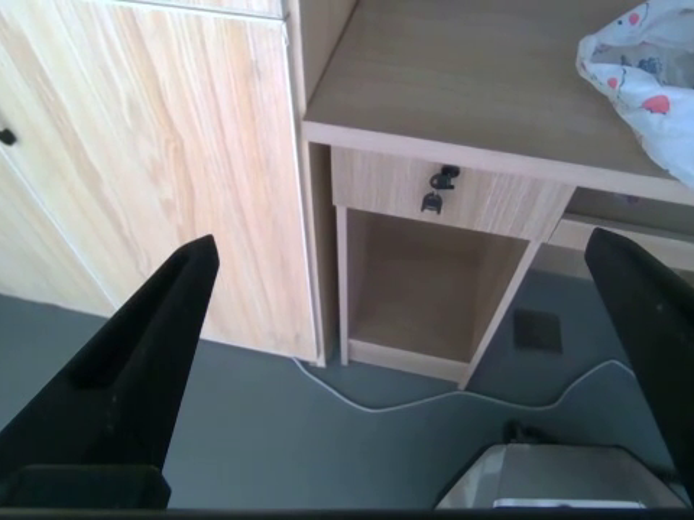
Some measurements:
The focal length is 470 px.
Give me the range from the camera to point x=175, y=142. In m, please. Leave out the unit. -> 0.607
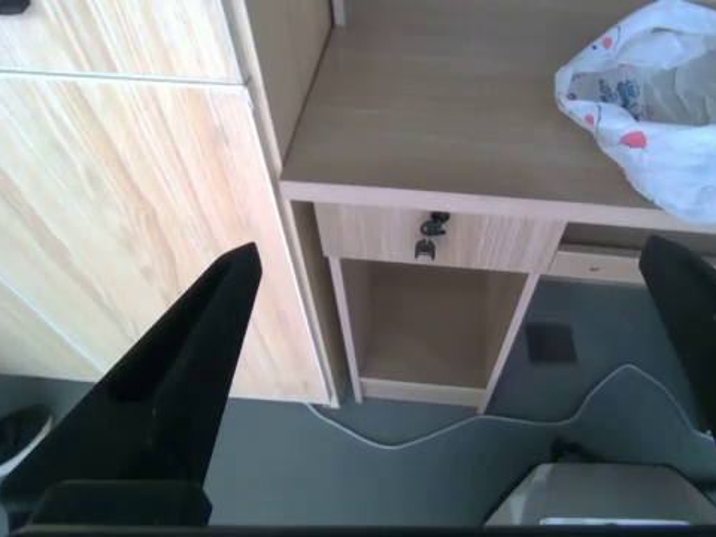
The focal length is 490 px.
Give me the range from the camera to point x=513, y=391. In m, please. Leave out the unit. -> 1.095
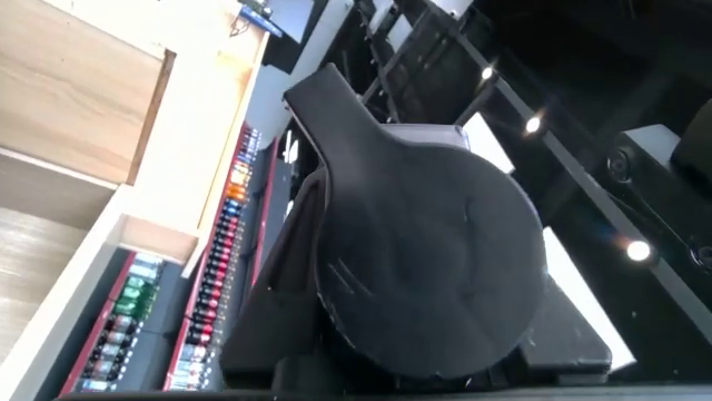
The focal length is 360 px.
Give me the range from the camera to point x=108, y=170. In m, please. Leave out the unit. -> 0.726
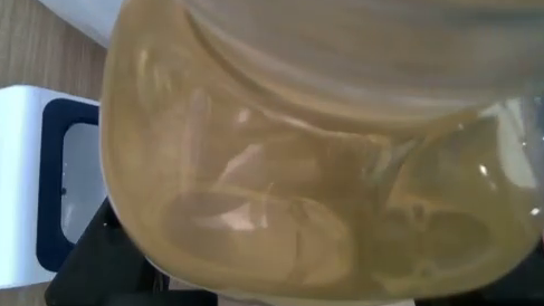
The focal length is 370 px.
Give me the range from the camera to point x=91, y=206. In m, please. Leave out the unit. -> 0.185
